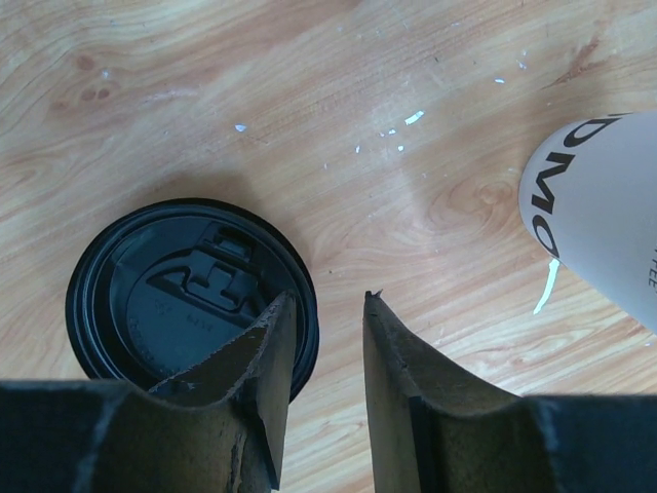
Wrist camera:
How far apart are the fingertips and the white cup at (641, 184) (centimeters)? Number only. 9.9
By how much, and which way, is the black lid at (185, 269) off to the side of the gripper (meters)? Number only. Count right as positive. -0.055
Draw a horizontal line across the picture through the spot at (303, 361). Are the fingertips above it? yes
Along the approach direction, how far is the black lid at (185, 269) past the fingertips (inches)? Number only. 0.8
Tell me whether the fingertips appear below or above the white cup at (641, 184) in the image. below
